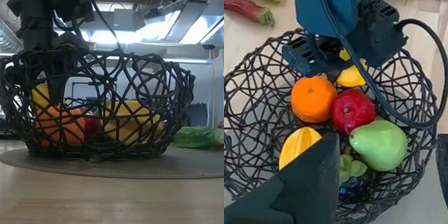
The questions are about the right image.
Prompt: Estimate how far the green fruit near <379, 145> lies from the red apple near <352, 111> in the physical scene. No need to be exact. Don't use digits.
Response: three inches

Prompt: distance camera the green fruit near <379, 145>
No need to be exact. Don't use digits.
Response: seventeen inches

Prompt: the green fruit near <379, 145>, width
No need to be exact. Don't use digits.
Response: three inches

